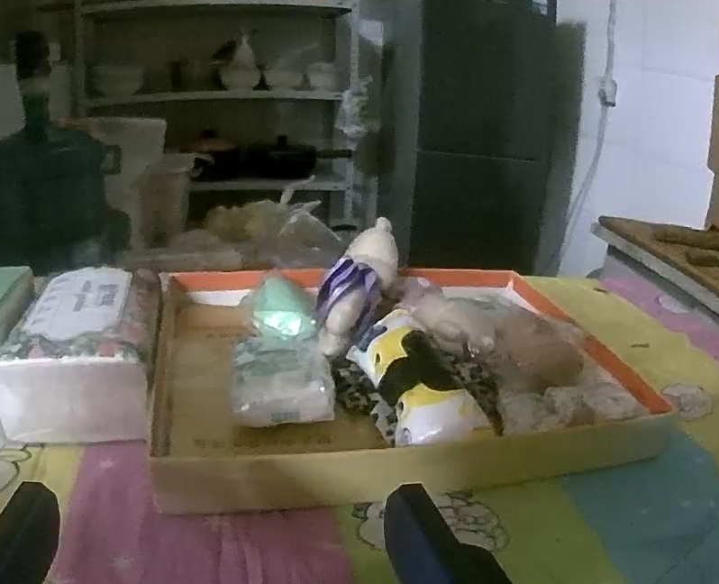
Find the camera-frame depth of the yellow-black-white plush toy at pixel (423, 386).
27.6 cm

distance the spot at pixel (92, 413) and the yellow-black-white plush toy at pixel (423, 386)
16.9 cm

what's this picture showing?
A gripper's view of a shallow open box holding assorted soft and wrapped items on a table with a colourful cloth, with kitchen shelves behind it.

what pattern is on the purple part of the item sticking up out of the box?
It has purple and white stripes.

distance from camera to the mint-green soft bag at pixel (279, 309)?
36.0 cm

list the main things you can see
A shallow box of mixed items, a pack that looks like tissues, a colourful tablecloth, shelves with bowls and pans, a tall dark cabinet or fridge, and two dark gripper tips.

